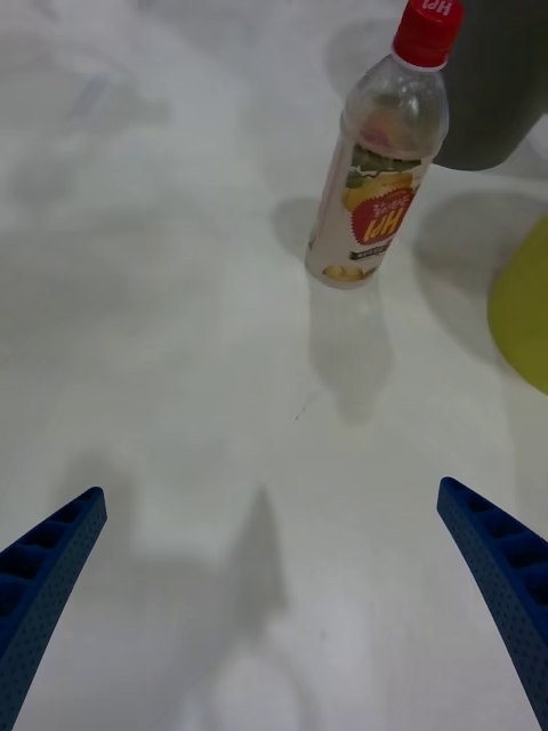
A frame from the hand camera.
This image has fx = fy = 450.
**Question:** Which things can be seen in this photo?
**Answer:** A plastic bottle, a dark grey object, a yellow-green object and two blue gripper fingers are visible.

**Question:** From where the camera sits, does the surface at (148, 33) lie nearer than the surface at (449, 617)?
**Answer:** No

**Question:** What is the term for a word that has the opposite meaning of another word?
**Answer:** An antonym

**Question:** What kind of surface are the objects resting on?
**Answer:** They are resting on a smooth, shiny, whitish surface.

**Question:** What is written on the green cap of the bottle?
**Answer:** The cap of the bottle is not green but red, and it bears white lettering.

